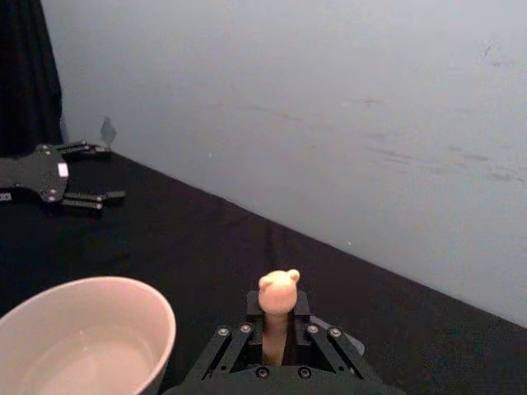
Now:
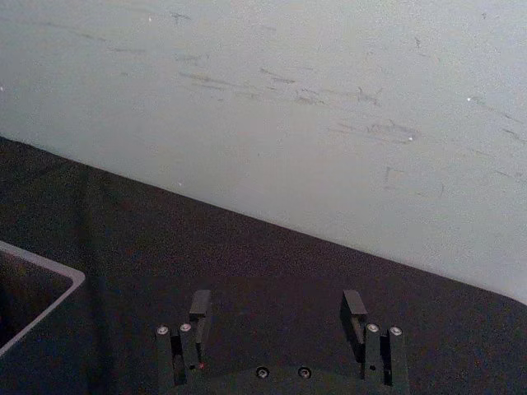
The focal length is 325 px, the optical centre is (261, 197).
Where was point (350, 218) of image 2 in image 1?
out of view
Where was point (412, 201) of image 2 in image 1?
out of view
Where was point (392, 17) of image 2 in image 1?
out of view
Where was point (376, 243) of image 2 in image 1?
out of view
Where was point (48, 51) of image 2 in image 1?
[251, 128]
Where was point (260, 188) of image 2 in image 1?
[435, 257]
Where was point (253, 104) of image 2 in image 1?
[437, 177]
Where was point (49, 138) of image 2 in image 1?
[238, 194]
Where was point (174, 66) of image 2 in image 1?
[361, 141]
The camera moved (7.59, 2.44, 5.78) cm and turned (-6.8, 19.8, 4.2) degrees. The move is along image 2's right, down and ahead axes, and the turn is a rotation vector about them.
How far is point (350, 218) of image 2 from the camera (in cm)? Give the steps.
Match in image 1: out of view, so can't triangulate
Estimated depth ≈ 41.2 cm
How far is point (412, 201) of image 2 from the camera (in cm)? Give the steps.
Match in image 1: out of view, so can't triangulate
Estimated depth ≈ 38.1 cm
